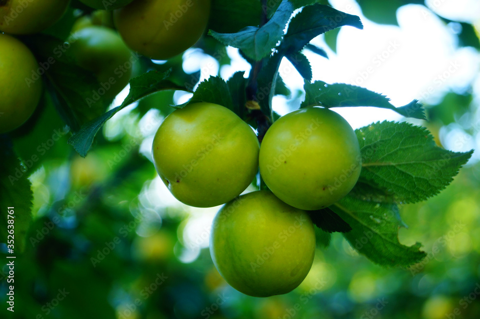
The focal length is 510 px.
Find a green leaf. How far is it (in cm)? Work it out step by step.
Position in the image: (354, 99)
Endpoints: (305, 90), (424, 110)
Span in the image = √((424 - 305)² + (110 - 90)²) = 121 px
Physical span ≈ 4.1 cm
Distance from the camera = focal length · physical span / span in the image = 510 · 4.1 / 121 = 17.3 cm
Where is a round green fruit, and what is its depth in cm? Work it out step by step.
Position in the image: (262, 244)
Endpoints: (217, 213), (306, 275)
Span in the image = √((306 - 217)² + (275 - 213)²) = 108 px
Physical span ≈ 4.1 cm
Distance from the camera = focal length · physical span / span in the image = 510 · 4.1 / 108 = 19.4 cm
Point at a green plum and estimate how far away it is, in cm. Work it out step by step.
Position in the image: (205, 154)
Endpoints: (158, 130), (252, 179)
Span in the image = √((252 - 158)² + (179 - 130)²) = 106 px
Physical span ≈ 3.9 cm
Distance from the camera = focal length · physical span / span in the image = 510 · 3.9 / 106 = 18.8 cm
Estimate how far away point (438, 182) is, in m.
0.20
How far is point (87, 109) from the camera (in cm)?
23.2
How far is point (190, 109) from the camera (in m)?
0.19
